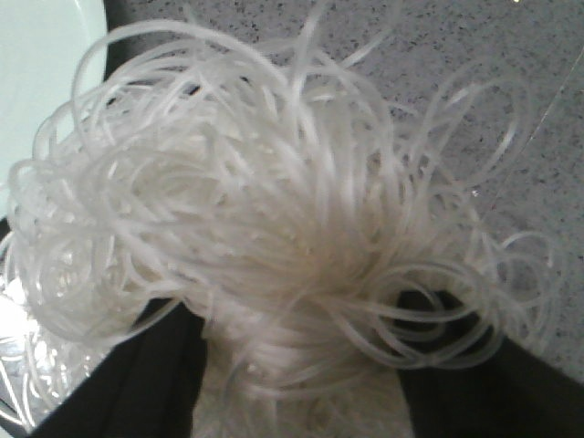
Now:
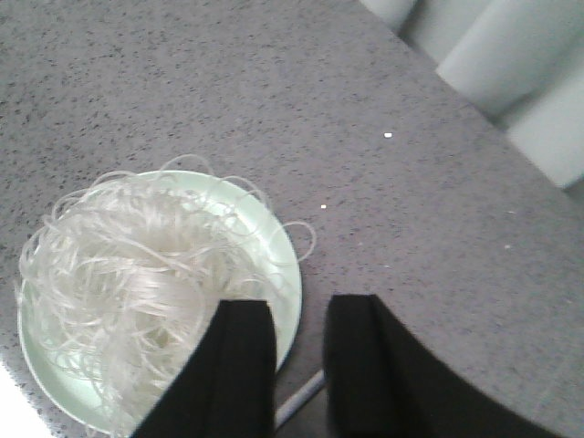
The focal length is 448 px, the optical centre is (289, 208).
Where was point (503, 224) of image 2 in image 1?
out of view
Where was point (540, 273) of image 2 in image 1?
out of view
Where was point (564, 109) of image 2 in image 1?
out of view
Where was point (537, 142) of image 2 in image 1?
out of view
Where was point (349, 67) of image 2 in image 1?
out of view
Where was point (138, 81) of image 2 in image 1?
out of view
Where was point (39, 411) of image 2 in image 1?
out of view
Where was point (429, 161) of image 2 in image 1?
out of view
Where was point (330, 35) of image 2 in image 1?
out of view
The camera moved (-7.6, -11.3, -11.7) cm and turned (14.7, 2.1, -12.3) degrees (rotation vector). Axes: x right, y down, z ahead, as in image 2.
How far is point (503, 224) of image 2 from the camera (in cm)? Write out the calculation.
Match in image 1: out of view, so can't triangulate
Depth ≈ 41.1 cm
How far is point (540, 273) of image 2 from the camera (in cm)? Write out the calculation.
Match in image 1: out of view, so can't triangulate
Depth ≈ 39.8 cm
